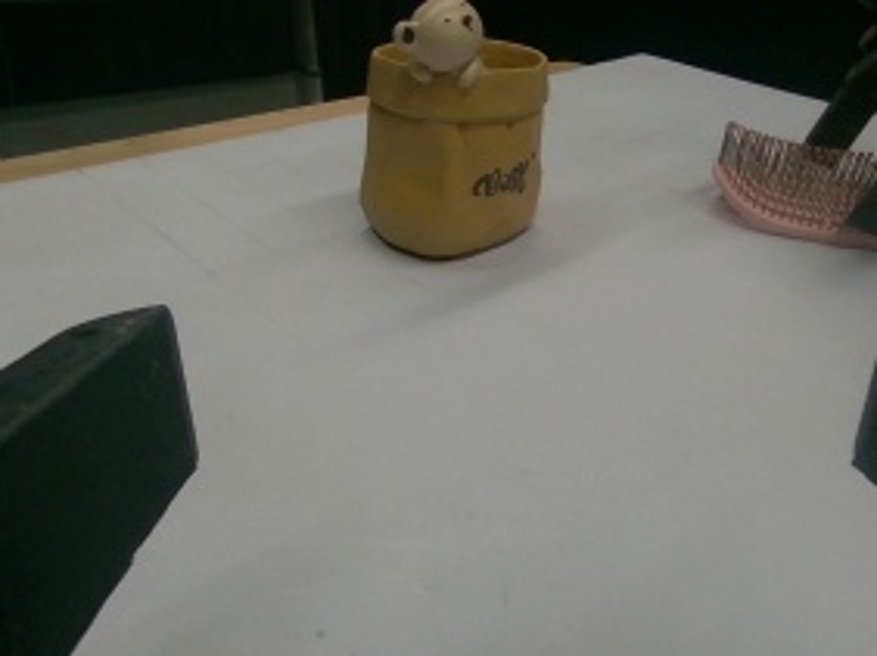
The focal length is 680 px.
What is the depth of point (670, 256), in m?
0.317
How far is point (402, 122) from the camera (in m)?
0.273
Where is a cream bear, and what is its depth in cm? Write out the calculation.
Position in the image: (440, 35)
Endpoints: (399, 43), (480, 43)
Size in pixels = 480 - 399 = 81 px
Physical size: about 3.0 cm
Distance from the camera = focal length * physical size / size in pixels = 680 * 3.0 / 81 = 25.2 cm
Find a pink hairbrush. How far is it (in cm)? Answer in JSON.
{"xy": [794, 184], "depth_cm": 34.5}
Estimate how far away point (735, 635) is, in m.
0.158
